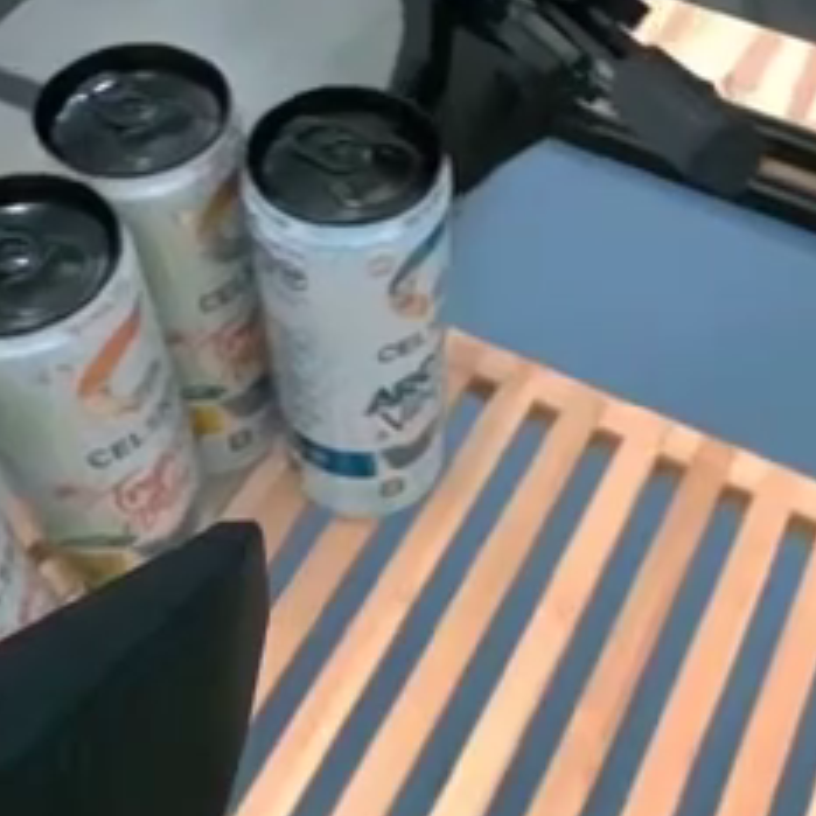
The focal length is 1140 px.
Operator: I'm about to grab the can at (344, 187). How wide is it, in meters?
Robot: 0.051 m
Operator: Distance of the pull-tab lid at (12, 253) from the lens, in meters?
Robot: 0.293 m
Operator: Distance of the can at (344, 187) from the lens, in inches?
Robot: 12.4 in
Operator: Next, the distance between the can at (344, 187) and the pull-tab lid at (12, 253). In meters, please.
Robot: 0.089 m
